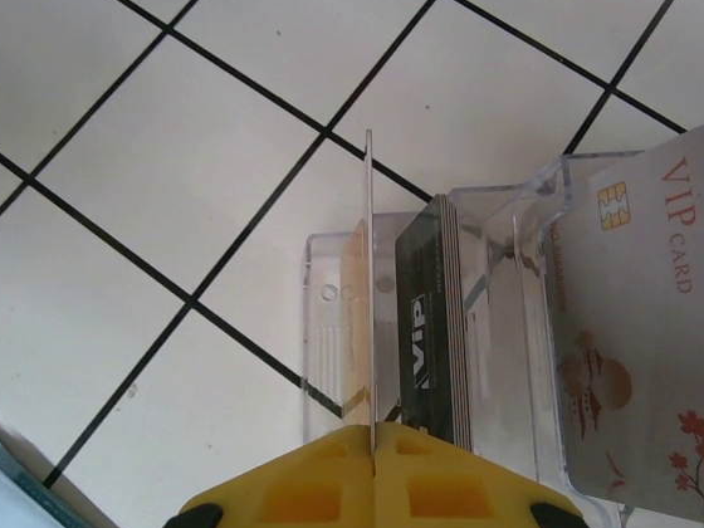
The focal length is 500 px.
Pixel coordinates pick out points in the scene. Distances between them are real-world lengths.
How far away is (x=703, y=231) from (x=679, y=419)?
0.04 metres

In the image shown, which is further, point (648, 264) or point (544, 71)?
point (544, 71)

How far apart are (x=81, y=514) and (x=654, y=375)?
214mm

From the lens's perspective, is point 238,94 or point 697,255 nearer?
point 697,255

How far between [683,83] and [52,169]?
30.8 centimetres

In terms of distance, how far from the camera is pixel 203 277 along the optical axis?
22.2 cm

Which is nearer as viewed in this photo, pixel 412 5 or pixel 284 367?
pixel 284 367

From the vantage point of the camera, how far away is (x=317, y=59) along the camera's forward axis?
0.809ft

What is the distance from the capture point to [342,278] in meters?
0.22

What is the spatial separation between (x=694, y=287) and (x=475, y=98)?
0.16 meters

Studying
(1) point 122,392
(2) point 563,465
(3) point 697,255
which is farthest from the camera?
(1) point 122,392

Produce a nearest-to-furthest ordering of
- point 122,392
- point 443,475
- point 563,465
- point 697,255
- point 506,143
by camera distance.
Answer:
1. point 443,475
2. point 697,255
3. point 563,465
4. point 122,392
5. point 506,143

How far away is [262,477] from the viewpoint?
71mm

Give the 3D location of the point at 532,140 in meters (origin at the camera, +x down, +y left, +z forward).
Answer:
(-0.059, -0.086, 0.234)

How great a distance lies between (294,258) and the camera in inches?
8.80

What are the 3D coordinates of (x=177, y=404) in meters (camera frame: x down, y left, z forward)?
(0.059, 0.073, 0.210)

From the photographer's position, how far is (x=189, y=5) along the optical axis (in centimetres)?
25.6

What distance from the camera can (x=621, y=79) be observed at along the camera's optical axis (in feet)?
0.79

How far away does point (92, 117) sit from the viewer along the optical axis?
24.2 centimetres

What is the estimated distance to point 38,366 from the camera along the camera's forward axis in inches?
8.46

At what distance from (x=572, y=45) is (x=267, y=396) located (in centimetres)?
22.4

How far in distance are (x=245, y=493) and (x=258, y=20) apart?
244 mm

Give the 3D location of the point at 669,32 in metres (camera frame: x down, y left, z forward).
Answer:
(-0.117, -0.161, 0.246)
